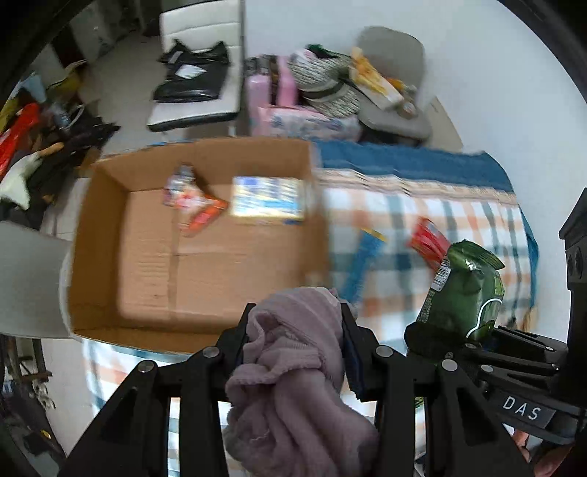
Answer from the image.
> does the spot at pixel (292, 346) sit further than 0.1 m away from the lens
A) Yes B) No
B
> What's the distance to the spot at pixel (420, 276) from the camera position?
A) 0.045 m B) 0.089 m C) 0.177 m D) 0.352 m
D
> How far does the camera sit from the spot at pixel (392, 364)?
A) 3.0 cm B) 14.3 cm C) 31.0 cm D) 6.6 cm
D
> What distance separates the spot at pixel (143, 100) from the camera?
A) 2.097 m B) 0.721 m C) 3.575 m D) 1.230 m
D
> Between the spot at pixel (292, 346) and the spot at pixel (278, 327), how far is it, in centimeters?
1.2 cm.
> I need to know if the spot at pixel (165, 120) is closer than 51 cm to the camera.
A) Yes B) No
B
